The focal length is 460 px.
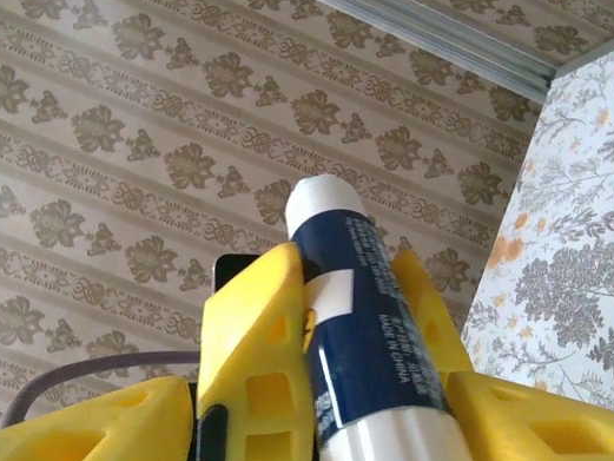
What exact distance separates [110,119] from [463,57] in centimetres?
52.4

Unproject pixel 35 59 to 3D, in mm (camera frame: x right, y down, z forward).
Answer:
(-373, -235, 625)

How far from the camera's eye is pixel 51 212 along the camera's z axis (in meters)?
0.63

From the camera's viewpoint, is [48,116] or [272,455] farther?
[48,116]

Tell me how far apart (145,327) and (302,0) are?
52.0cm

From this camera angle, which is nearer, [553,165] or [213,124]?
[553,165]

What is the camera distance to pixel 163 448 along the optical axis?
0.07m

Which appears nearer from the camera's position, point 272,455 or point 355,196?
point 272,455

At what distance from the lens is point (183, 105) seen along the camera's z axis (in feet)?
2.13

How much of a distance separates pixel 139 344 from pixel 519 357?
19.05 inches

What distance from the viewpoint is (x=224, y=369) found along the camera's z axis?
9.7 centimetres

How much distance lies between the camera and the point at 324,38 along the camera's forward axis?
2.202 ft

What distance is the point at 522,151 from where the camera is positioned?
27.84 inches

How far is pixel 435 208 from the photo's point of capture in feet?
2.27

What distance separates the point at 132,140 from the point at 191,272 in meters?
0.20

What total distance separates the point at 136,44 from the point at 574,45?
23.82 inches

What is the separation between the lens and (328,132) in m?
0.67

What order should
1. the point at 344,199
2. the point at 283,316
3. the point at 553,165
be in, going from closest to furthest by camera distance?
the point at 283,316, the point at 344,199, the point at 553,165

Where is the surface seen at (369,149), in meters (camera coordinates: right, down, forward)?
(0.093, -0.121, 0.680)

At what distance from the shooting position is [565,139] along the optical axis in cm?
54.8

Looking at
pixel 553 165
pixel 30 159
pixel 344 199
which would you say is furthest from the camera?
pixel 30 159

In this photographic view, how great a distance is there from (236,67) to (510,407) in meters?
0.65

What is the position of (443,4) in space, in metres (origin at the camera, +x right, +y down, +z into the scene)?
(0.191, -0.317, 0.632)
